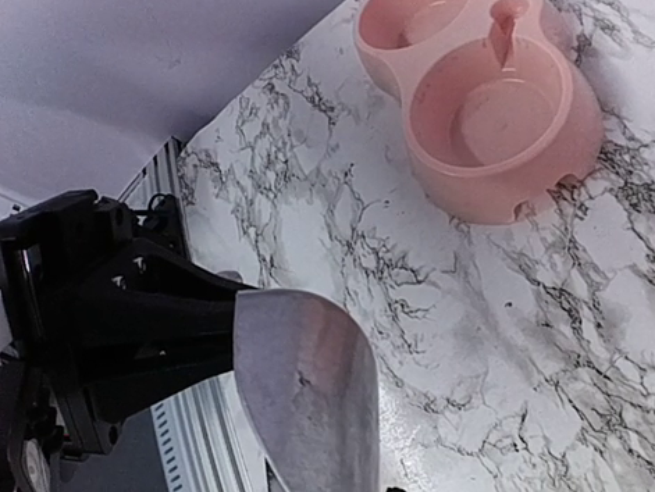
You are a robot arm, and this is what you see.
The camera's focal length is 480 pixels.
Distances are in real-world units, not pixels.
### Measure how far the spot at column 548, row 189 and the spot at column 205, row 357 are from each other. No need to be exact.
Roughly 28 centimeters.

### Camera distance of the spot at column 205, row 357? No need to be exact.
17 centimeters or so.

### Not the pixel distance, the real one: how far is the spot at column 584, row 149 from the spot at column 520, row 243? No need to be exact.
About 8 centimeters, straight-line.

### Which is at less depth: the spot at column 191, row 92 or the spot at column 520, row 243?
Closer: the spot at column 520, row 243

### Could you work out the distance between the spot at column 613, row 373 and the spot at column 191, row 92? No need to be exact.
My estimate is 63 centimeters.

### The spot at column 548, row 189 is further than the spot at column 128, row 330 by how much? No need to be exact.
17 centimeters more distance.

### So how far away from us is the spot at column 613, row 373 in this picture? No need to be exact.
26 centimeters, roughly.

